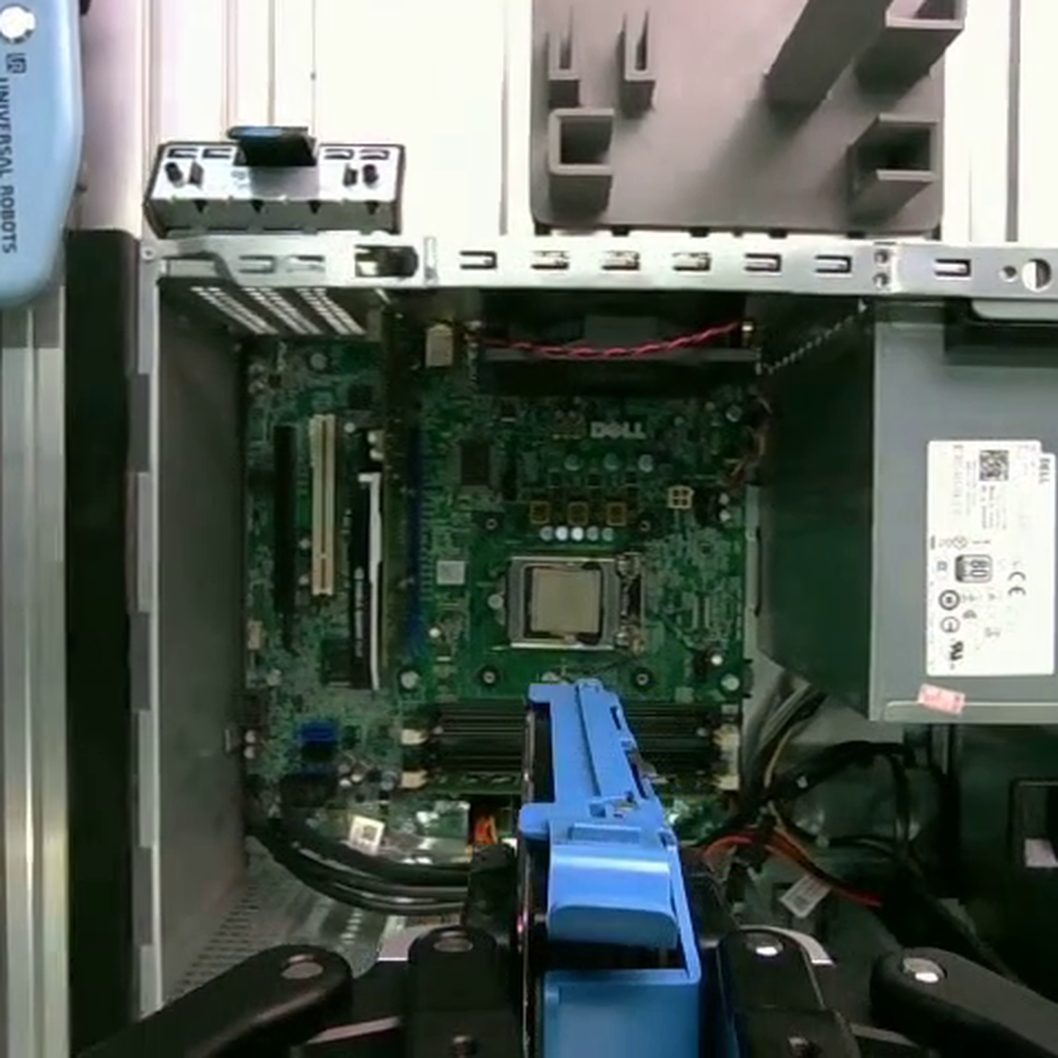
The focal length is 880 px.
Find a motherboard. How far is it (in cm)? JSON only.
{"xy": [466, 542], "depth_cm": 42.8}
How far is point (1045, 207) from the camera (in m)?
0.442
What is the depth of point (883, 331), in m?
0.286
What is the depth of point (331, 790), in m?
0.421
